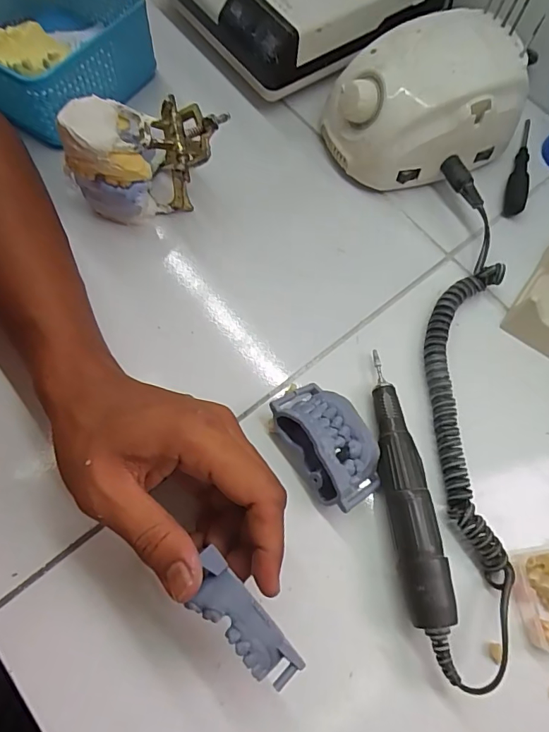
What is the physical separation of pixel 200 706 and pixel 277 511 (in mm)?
129

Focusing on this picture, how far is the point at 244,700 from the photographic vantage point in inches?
10.37

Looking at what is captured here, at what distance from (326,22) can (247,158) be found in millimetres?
126

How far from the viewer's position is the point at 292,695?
267 millimetres

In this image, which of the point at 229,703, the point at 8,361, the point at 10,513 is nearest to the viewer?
the point at 229,703

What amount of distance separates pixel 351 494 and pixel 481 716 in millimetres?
142

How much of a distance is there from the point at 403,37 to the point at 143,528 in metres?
0.37

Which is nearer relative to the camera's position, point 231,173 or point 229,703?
point 229,703

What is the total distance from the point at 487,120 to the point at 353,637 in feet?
1.22

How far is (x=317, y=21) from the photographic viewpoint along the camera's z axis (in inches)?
13.83

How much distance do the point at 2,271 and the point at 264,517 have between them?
21.2 centimetres

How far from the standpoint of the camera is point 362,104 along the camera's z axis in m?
0.34

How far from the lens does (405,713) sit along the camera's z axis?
0.26 meters

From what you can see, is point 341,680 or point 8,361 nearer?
point 341,680

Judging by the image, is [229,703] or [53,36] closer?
[229,703]

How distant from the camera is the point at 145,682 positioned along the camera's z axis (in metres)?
0.26

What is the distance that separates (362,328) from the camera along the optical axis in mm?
348

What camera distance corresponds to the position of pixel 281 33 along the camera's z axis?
352mm

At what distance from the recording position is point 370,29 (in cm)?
38.7

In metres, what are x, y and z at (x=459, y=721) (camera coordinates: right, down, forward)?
(0.105, 0.201, 0.264)

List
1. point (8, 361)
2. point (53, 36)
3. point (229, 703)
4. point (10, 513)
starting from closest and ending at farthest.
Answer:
point (229, 703)
point (10, 513)
point (8, 361)
point (53, 36)

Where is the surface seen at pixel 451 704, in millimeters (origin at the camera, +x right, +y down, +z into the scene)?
(101, 194, 267)

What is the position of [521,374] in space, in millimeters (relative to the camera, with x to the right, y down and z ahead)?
(184, 6, 349)
